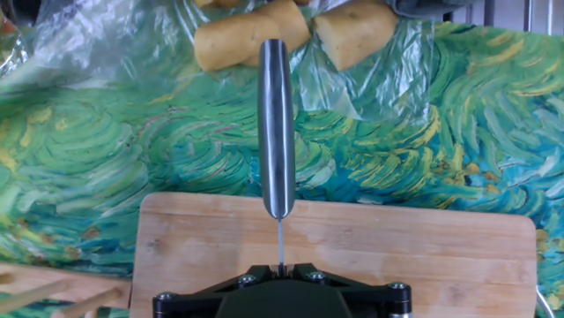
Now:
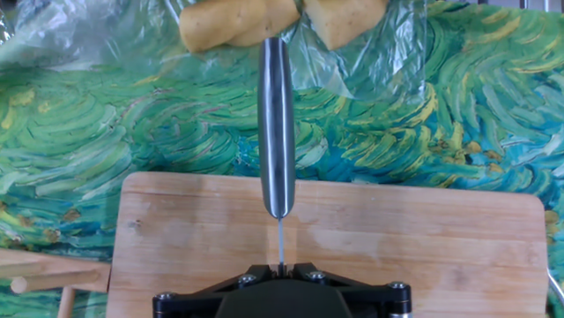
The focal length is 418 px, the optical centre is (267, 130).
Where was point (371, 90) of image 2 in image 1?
[377, 111]
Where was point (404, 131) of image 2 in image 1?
[408, 152]
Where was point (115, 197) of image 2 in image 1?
[133, 215]
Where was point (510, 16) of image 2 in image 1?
[514, 38]
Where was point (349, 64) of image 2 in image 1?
[357, 86]
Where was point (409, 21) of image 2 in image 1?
[416, 43]
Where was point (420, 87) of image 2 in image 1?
[425, 109]
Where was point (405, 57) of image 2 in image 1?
[411, 79]
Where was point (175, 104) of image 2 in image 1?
[189, 123]
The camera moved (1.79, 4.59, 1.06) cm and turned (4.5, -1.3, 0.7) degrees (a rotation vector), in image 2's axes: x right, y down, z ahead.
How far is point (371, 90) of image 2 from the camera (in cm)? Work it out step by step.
Same point in image 1: (377, 111)
Lens distortion: small
Without the rotation = (377, 111) rotated by (-4.5, 1.3, -0.7) degrees = (387, 142)
Disparity in y = 142 − 90 = 52 px
Pixels from centre = 142 − 130 = 12 px
Depth = (focal length × move down − pixels from centre × move ahead) / disparity = (418 × 4.59 − 12 × 1.06) / 52 = (1918.62 − 12.72) / 52 = 1905.9 / 52 = 36.7 cm
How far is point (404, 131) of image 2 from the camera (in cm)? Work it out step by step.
Same point in image 1: (408, 152)
Lens distortion: small
Without the rotation = (408, 152) rotated by (-4.5, 1.3, -0.7) degrees = (420, 184)
Disparity in y = 184 − 131 = 53 px
Pixels from centre = 184 − 130 = 54 px
Depth = (focal length × move down − pixels from centre × move ahead) / disparity = (418 × 4.59 − 54 × 1.06) / 53 = (1918.62 − 57.24) / 53 = 1861.38 / 53 = 35.1 cm
